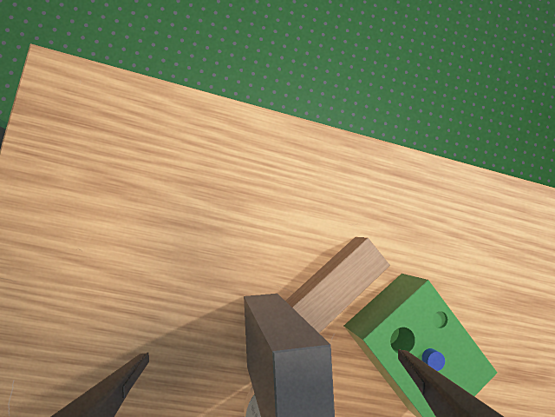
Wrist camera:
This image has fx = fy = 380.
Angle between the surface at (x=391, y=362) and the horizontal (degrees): 0
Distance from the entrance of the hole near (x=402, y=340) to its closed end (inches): 1
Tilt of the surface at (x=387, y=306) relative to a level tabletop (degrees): 90
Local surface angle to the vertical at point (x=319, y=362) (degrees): 90
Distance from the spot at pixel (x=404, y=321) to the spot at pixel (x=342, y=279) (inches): 2
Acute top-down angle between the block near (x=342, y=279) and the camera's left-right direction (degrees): 40
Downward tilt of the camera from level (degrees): 79
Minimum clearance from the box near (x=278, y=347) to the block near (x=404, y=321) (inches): 2
